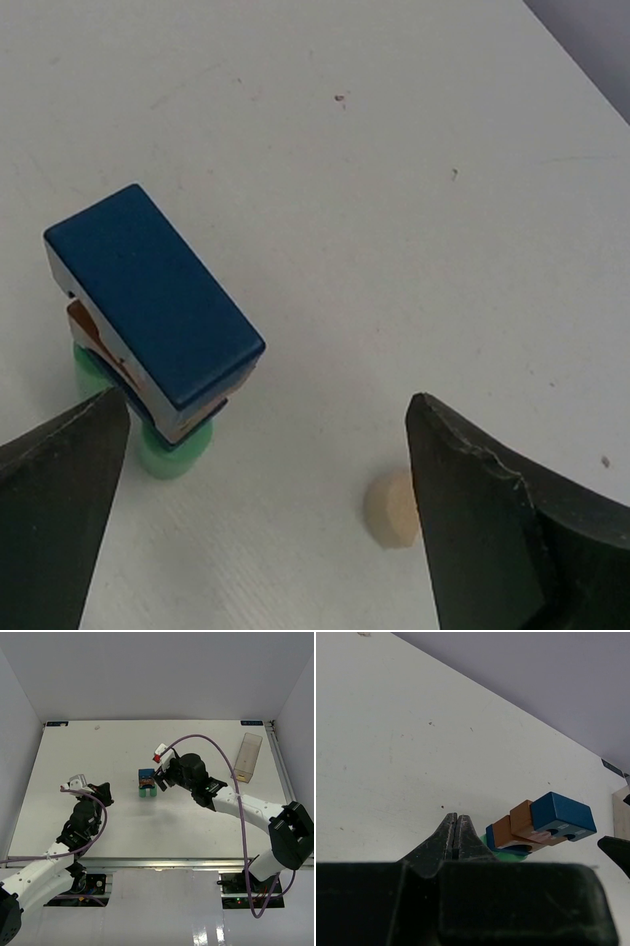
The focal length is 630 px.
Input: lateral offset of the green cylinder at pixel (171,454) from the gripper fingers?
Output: Left by 4.3 centimeters.
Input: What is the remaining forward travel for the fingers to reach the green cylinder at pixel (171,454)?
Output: About 4.2 centimeters.
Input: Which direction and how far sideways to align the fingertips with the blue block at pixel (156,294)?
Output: Left by 2.9 centimeters.
